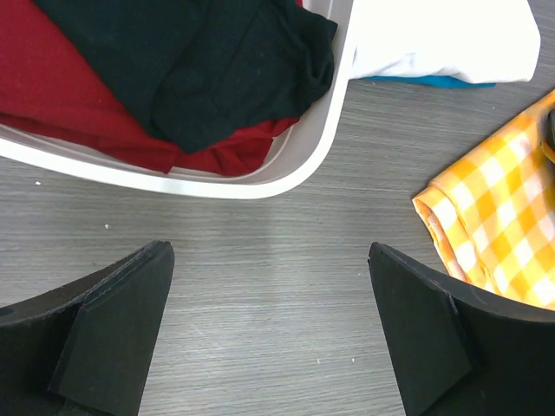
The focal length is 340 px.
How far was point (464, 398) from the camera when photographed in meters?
0.078

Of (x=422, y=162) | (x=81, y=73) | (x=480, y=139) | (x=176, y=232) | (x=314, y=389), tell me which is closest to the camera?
(x=81, y=73)

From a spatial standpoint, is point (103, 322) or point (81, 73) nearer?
point (103, 322)

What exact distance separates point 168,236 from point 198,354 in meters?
0.096

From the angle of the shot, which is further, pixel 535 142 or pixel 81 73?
pixel 535 142

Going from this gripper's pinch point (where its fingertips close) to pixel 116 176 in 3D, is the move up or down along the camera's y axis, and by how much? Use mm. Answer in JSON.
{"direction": "up", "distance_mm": 37}

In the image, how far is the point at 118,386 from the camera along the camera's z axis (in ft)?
0.320

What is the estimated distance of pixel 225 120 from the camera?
0.246 meters

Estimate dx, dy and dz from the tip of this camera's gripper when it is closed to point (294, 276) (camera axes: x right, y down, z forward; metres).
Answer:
(0.017, 0.040, 0.146)

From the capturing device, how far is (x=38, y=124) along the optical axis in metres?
0.232

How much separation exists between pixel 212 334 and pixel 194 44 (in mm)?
218

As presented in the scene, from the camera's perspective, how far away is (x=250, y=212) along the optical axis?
0.287 meters

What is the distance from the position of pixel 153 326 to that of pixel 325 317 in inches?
8.05

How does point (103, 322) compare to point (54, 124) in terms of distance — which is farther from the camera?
point (54, 124)

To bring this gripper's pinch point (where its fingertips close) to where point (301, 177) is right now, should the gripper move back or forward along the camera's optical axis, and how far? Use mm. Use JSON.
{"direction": "forward", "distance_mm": 71}

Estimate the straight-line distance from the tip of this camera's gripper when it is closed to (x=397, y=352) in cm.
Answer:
6.3

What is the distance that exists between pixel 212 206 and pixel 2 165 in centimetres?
14.9

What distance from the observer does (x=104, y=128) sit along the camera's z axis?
0.230 metres

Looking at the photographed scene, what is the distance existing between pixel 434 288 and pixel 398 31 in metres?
0.246

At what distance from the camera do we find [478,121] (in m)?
0.368

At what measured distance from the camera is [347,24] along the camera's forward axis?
0.236 metres

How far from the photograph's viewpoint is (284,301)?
29.2 centimetres

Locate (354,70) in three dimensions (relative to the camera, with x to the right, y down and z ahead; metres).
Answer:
(0.063, -0.115, 0.280)

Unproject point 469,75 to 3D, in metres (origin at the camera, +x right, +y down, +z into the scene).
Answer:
(0.177, -0.124, 0.311)

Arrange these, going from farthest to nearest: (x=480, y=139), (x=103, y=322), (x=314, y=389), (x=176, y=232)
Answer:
1. (x=480, y=139)
2. (x=314, y=389)
3. (x=176, y=232)
4. (x=103, y=322)

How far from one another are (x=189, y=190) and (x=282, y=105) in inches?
3.95

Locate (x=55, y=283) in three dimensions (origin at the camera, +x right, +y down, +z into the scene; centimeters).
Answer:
(-16.0, 5.3, 24.2)
